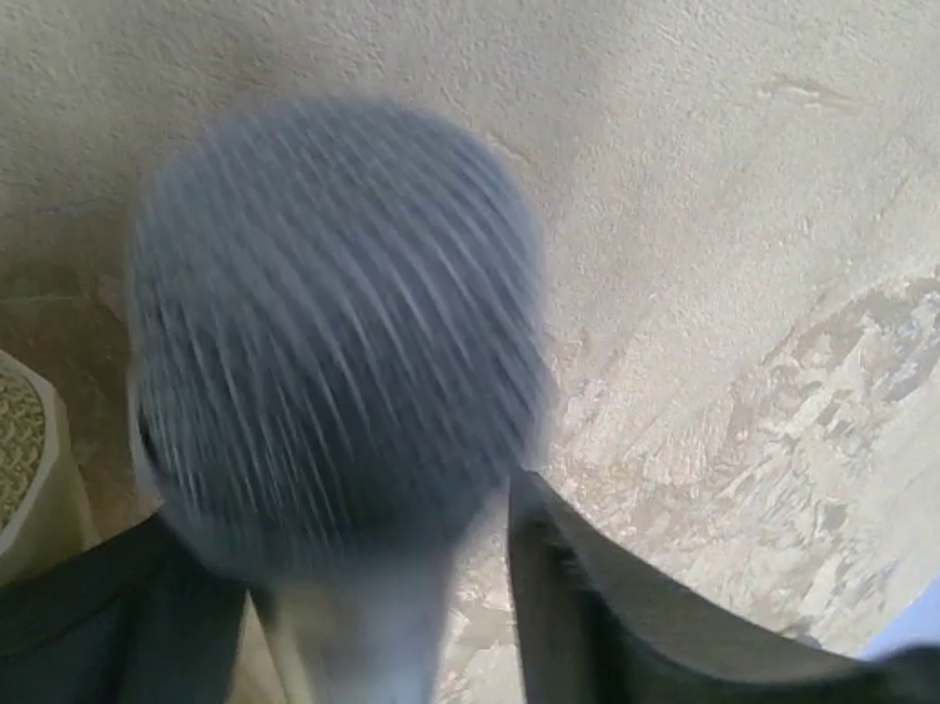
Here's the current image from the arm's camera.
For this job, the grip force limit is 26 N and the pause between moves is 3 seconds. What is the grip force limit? The grip force limit is 26 N.
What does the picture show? A blurry, ribbed, rounded object on a pale stem sits between dark gripper fingers, above a worn, rough surface with a container of small grains at the left.
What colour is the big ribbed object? It is a bluish grey.
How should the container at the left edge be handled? Keep it upright and move it slowly so the grains inside don't spill.
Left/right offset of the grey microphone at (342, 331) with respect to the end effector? left 3 millimeters
